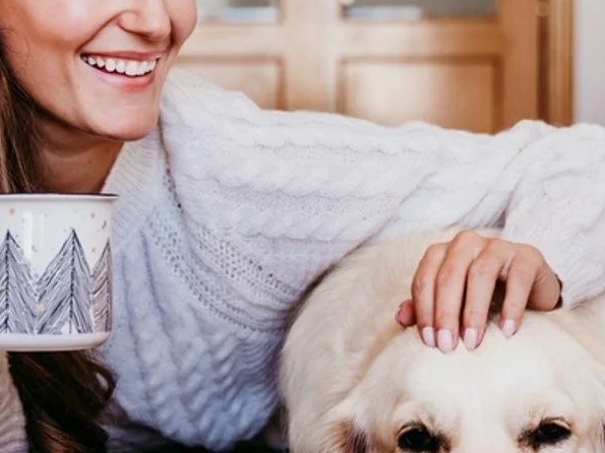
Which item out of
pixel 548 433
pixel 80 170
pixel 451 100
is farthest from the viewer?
pixel 451 100

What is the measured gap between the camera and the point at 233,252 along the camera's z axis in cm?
175

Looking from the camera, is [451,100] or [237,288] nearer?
[237,288]

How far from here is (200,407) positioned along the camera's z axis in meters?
1.89

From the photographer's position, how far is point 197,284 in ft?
5.79

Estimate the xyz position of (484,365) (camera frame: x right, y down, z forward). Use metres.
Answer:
(0.17, 0.13, 1.40)

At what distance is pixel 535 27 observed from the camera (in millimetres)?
6059

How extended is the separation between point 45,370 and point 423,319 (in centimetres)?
47

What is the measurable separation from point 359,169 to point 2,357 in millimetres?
490

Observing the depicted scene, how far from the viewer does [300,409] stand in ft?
5.48

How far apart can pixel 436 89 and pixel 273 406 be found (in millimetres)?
4220

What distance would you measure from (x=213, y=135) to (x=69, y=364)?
1.00ft

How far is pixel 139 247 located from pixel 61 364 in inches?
6.5

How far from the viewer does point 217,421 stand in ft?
6.32

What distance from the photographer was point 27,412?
165 centimetres

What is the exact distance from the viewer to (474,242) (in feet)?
4.82

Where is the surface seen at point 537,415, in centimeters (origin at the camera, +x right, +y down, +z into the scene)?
(21, 17, 139)

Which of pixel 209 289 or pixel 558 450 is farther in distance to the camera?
pixel 209 289

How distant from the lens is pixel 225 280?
5.78 ft

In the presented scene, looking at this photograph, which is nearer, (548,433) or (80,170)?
(548,433)

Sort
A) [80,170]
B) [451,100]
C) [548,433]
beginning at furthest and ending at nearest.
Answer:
1. [451,100]
2. [80,170]
3. [548,433]

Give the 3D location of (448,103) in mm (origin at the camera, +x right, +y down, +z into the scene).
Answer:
(586, -499, 6087)

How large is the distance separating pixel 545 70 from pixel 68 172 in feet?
15.2
